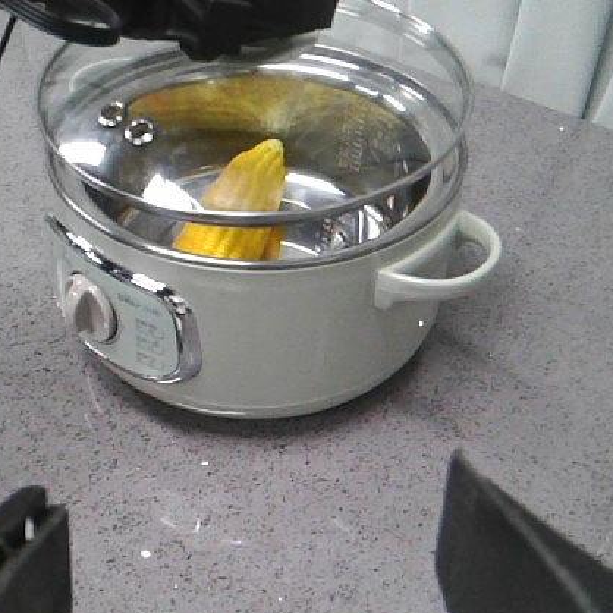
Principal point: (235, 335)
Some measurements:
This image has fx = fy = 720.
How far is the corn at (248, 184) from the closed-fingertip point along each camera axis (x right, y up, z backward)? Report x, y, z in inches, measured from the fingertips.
0.2, 5.0, -13.4
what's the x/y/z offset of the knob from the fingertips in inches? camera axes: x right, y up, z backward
-3.2, 1.7, -10.5
